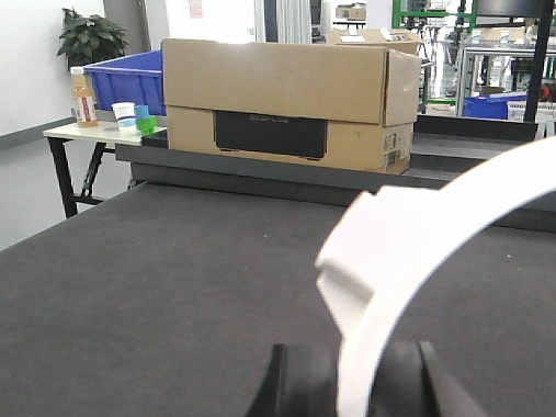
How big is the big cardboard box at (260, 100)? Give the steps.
True span ≈ 50.9 cm
Edge pixels: (164, 93), (416, 112)
Apparent span = √((416 - 164)² + (112 - 93)²) = 253 px
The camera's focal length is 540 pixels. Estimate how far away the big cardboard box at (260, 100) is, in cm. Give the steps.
Distance from the camera = focal length × true span / apparent span = 540 × 50.9 / 253 = 108.6 cm
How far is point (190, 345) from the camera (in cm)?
63.4
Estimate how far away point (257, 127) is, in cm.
104.7
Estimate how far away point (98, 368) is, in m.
0.594
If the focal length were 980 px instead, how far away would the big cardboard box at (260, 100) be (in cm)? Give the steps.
Distance from the camera = focal length × true span / apparent span = 980 × 50.9 / 253 = 197.2 cm
